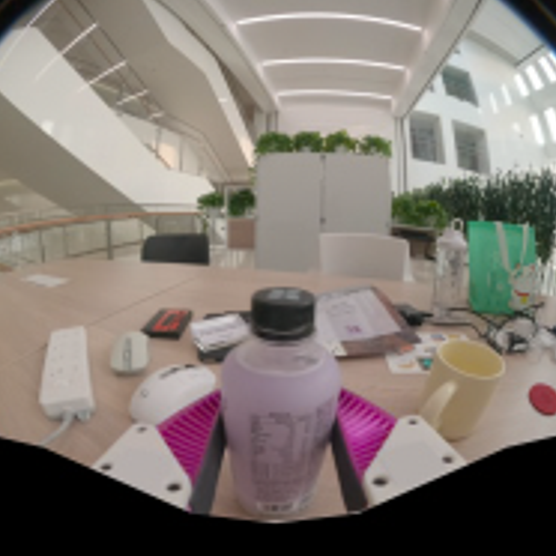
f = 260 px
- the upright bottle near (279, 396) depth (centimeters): 9.1
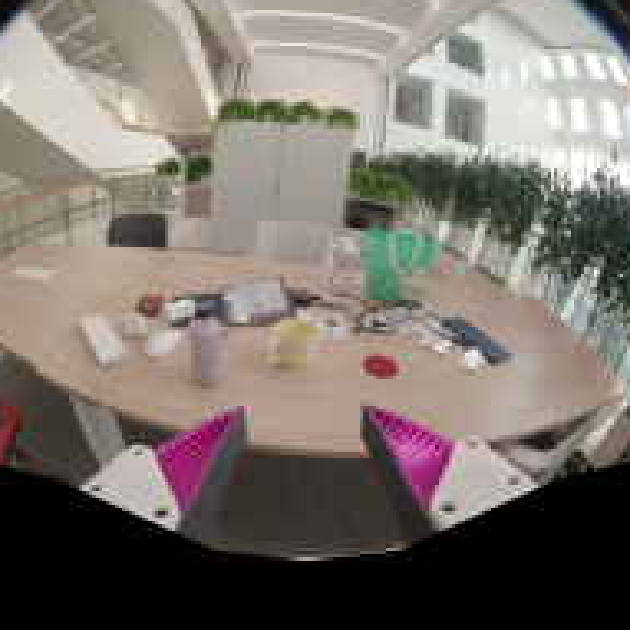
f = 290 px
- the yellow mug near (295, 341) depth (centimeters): 61.9
